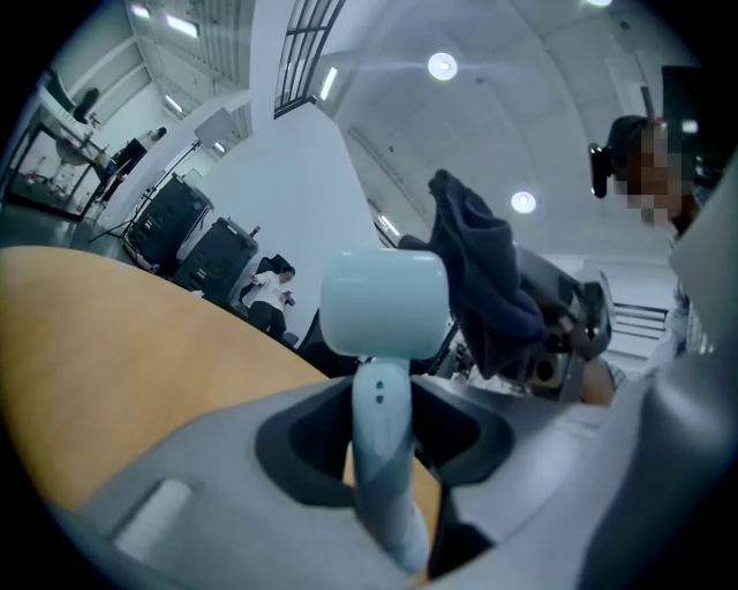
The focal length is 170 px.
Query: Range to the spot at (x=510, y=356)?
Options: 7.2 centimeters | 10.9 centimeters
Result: 10.9 centimeters
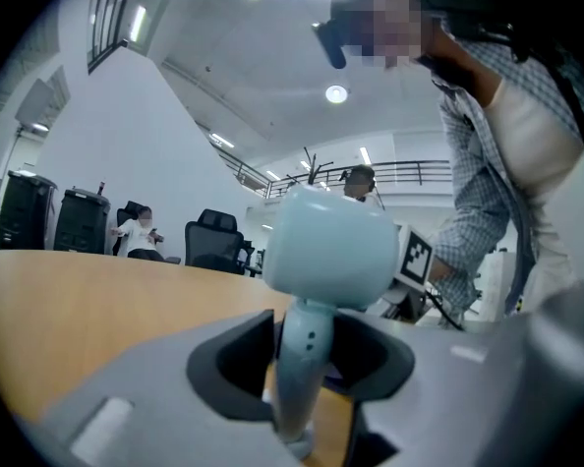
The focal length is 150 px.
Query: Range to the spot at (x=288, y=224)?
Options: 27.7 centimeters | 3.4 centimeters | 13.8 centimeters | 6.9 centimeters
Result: 6.9 centimeters
